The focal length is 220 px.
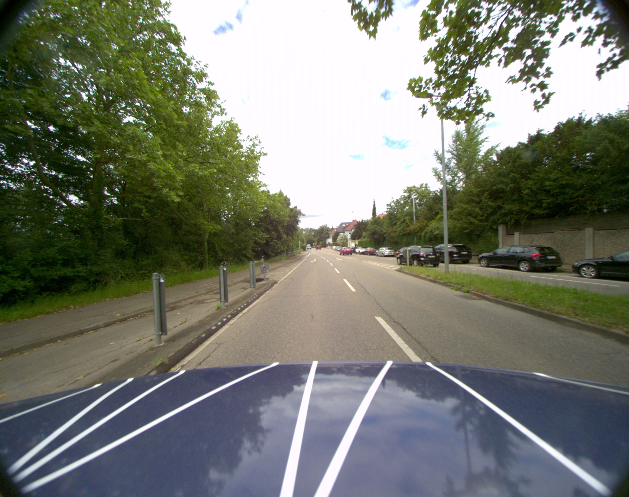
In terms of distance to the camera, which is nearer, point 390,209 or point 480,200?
point 480,200

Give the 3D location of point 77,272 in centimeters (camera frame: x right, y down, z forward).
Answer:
(-885, 80, 819)

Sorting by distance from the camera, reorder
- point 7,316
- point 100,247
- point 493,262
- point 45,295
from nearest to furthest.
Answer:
point 7,316 → point 45,295 → point 100,247 → point 493,262

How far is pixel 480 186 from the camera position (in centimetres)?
1889

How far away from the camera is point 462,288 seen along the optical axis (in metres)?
7.57

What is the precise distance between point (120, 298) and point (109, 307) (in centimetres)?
84

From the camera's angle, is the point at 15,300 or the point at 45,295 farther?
the point at 45,295

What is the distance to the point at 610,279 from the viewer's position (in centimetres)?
991

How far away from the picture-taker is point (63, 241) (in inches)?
346

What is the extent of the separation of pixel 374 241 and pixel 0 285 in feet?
146

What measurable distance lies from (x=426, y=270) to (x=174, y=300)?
11758 millimetres

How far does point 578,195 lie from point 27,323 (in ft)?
78.7

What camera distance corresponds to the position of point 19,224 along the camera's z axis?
736cm

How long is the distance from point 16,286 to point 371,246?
45735 mm

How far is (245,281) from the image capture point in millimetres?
12722

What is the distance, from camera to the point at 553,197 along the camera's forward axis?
46.6 feet

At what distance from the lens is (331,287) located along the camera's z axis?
364 inches

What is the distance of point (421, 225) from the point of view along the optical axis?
91.8ft

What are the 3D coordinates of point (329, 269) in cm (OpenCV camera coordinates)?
(103, 141, 1663)

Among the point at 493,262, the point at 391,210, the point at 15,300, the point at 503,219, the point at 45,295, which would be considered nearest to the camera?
the point at 15,300

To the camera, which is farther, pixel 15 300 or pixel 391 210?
pixel 391 210

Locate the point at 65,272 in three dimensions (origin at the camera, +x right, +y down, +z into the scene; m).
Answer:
(-9.16, 0.79, 8.09)

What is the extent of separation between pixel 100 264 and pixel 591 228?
24.5m
